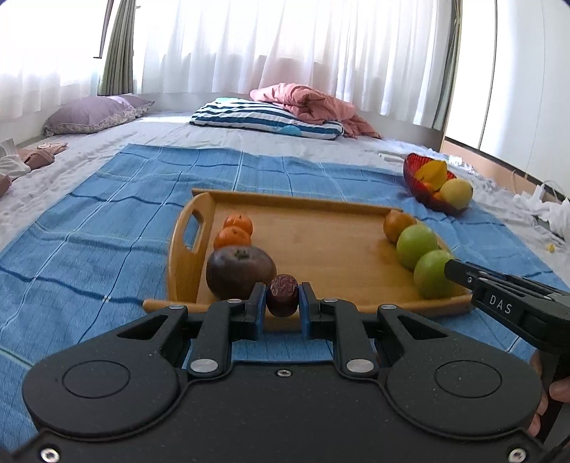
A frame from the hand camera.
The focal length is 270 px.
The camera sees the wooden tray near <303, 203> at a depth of 436 mm.
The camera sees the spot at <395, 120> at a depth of 1681 mm.
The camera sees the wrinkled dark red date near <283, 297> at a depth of 136 mm.
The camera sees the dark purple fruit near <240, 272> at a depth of 216 mm.
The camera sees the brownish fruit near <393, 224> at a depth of 365 mm.
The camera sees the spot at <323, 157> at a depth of 855 mm.
